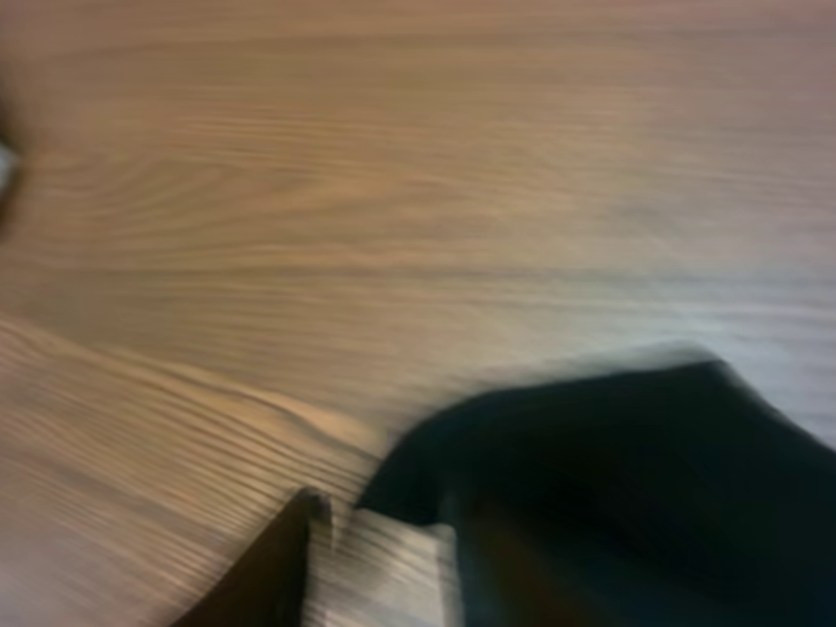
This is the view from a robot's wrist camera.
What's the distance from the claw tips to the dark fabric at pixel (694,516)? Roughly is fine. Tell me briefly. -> Around 16 centimeters to the dark fabric at pixel (694,516).
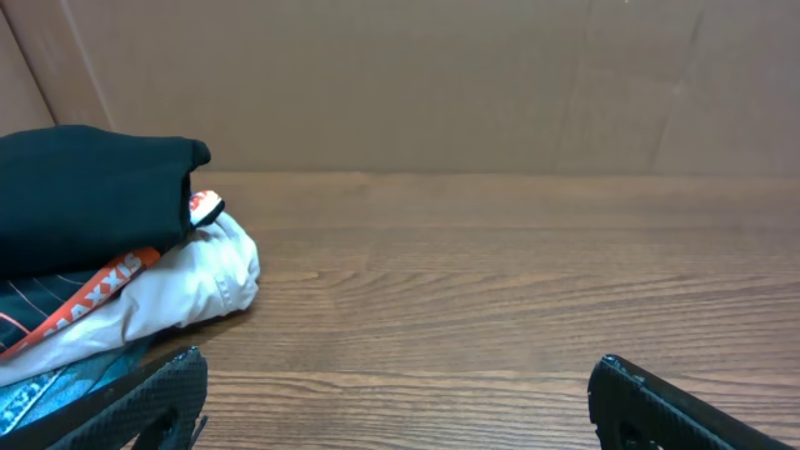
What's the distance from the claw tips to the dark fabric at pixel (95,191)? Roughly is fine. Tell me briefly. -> Around 24 centimeters to the dark fabric at pixel (95,191).
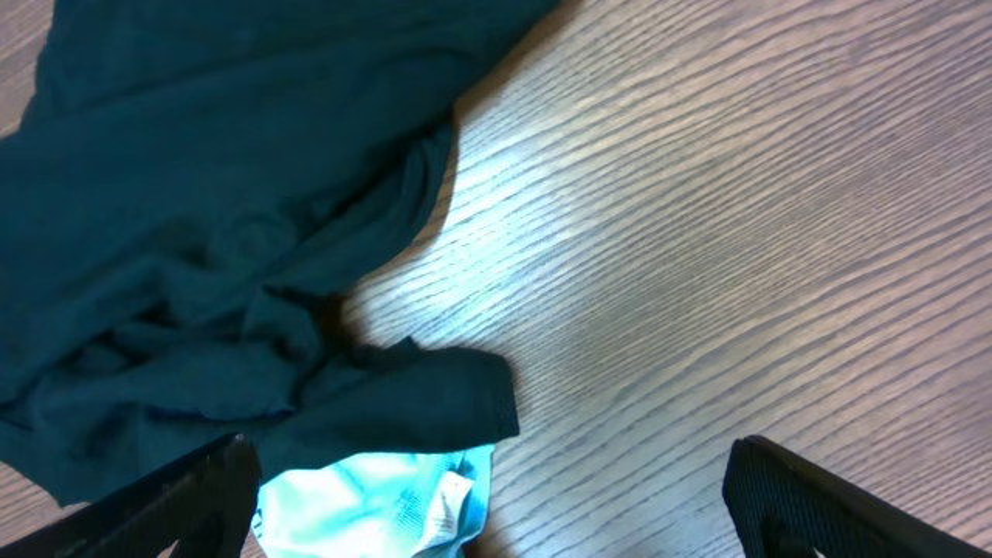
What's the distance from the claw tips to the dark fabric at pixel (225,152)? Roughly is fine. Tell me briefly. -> Around 29 centimeters to the dark fabric at pixel (225,152).
